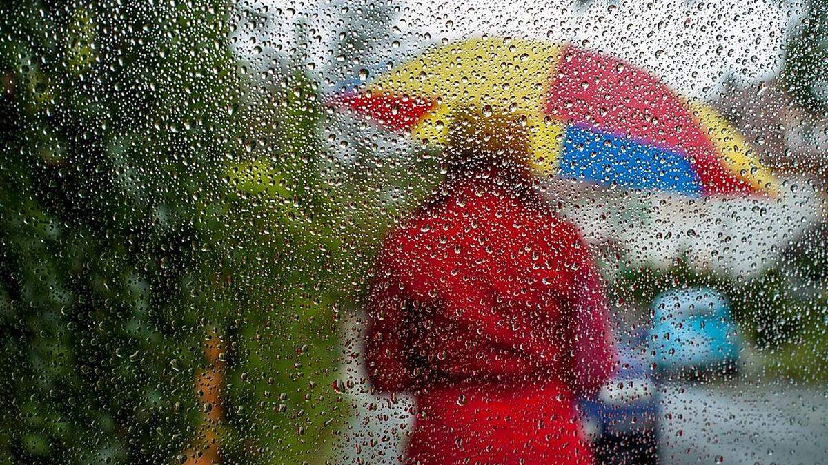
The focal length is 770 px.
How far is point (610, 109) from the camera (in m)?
1.733
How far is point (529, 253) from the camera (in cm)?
174.5
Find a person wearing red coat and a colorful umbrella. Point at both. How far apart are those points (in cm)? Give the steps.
Person wearing red coat: at (488, 320), depth ≈ 174.5 cm
Colorful umbrella: at (568, 114), depth ≈ 172.4 cm
Offset in the image plane ≈ 49.5 cm
Depth offset = 174.5 - 172.4 = 2.1 cm
Total distance = √(offset in the image plane² + depth offset²) = √(49.5² + 2.1²) = 49.5 cm
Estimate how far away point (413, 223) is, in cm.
172.7
